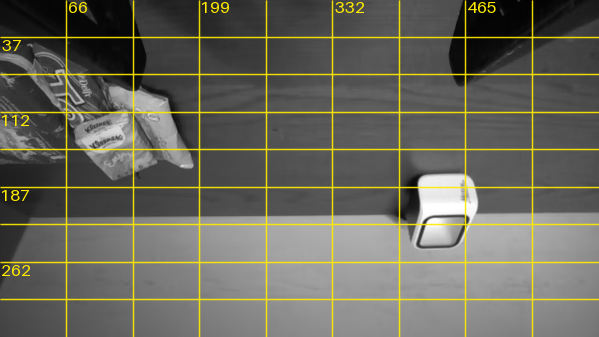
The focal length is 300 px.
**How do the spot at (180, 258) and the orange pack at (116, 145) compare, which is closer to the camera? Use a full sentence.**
Checking the spot at (180, 258) against the orange pack at (116, 145), the one with less depth is the orange pack at (116, 145).

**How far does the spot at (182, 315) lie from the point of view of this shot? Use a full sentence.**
The z-distance from the camera to the spot at (182, 315) is 532 millimetres.

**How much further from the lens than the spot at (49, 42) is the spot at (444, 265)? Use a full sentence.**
The spot at (444, 265) sits deeper in the scene than the spot at (49, 42), by 491 millimetres.

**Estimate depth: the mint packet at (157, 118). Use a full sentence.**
The picture puts the mint packet at (157, 118) at a depth of 320 millimetres.

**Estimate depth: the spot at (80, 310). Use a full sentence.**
The z-distance from the camera to the spot at (80, 310) is 545 millimetres.

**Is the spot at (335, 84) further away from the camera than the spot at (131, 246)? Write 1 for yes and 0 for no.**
0

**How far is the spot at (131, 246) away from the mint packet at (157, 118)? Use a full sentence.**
In the real scene, the spot at (131, 246) and the mint packet at (157, 118) are separated by 395 millimetres, point to point.

